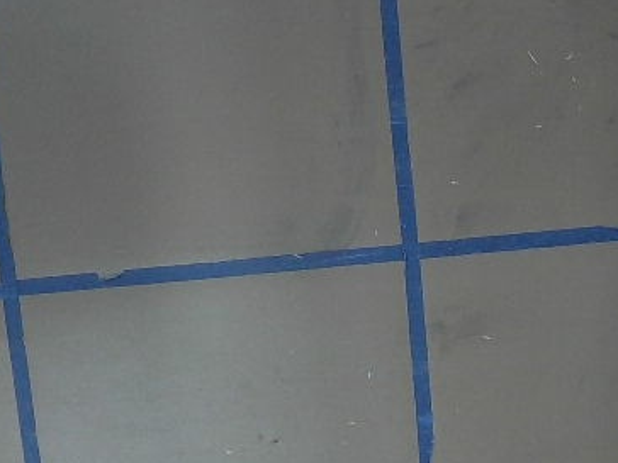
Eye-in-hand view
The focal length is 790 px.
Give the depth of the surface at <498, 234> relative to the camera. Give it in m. About 0.464 metres from the camera.
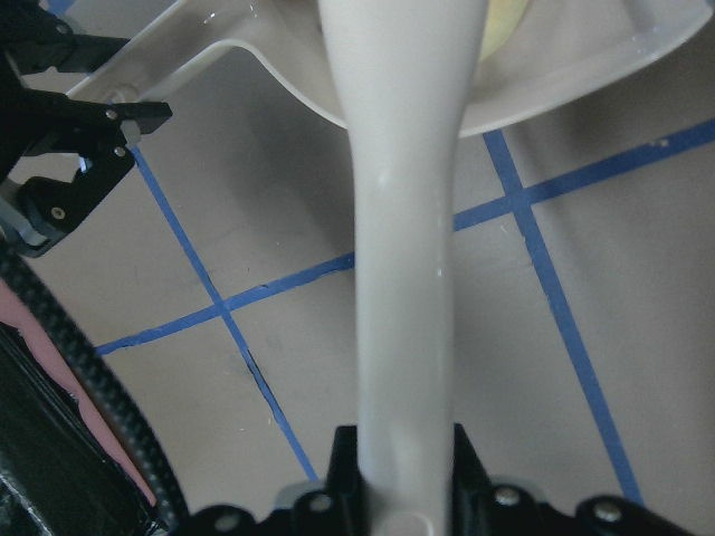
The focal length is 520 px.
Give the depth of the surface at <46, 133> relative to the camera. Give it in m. About 0.207 metres from the camera.
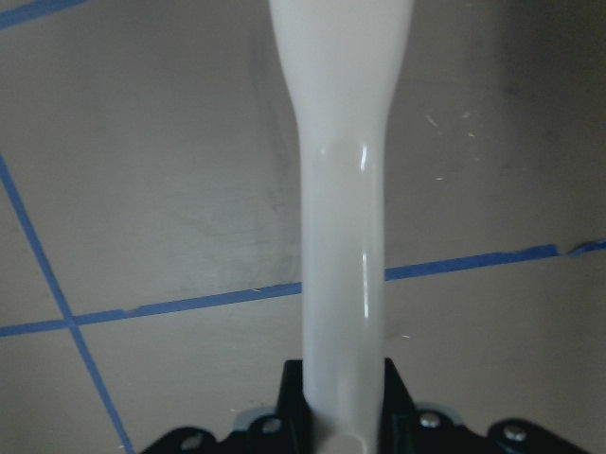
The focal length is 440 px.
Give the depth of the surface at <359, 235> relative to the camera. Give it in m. About 0.122 metres from the camera.
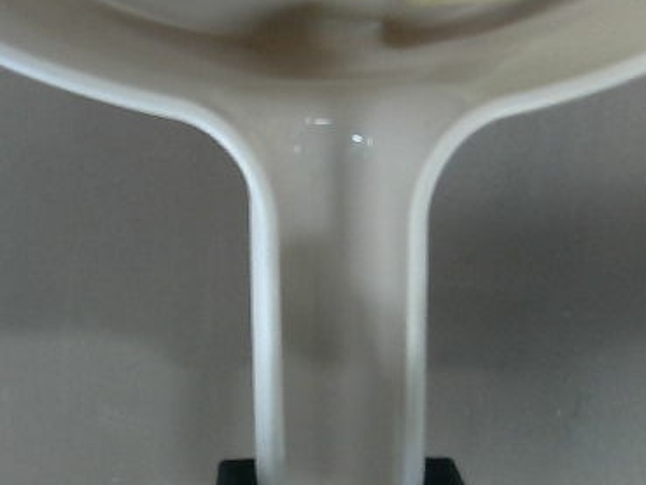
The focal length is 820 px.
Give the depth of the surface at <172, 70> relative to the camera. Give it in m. About 0.160 metres from the camera.
